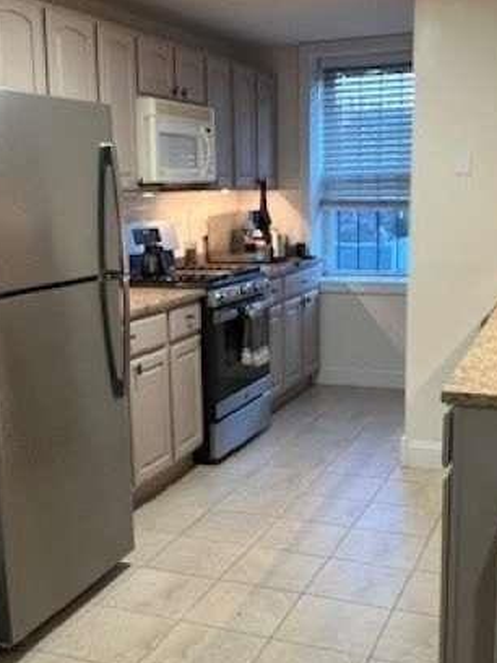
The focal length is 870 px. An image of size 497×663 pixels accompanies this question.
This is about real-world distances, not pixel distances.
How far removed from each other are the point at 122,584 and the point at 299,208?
3611 millimetres

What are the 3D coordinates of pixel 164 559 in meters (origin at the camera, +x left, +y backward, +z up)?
(0.32, -3.25, -0.87)

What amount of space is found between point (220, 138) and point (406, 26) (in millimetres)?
1342

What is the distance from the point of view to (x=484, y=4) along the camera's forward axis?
3942mm

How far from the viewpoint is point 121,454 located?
10.1 feet

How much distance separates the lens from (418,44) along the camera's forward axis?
4.03 m

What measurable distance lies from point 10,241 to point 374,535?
1.86 meters

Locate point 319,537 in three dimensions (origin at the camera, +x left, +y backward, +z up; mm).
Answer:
(-282, -3434, -825)

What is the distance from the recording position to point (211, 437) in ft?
14.3

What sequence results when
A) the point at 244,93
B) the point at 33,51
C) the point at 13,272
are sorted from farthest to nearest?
the point at 244,93
the point at 33,51
the point at 13,272

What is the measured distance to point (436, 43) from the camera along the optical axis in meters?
4.03

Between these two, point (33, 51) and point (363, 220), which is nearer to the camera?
point (33, 51)

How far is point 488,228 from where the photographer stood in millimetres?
4074

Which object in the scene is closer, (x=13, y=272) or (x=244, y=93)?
(x=13, y=272)

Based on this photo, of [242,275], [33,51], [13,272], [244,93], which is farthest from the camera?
[244,93]

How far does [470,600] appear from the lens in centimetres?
207

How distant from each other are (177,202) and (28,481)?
118 inches

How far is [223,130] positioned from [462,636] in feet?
12.3

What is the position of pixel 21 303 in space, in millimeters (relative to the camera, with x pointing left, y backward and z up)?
(666, -2538, 81)

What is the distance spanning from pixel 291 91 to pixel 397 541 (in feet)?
11.9

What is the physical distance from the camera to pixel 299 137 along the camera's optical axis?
604 centimetres

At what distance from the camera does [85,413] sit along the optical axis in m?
2.86

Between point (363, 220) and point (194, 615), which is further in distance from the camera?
point (363, 220)
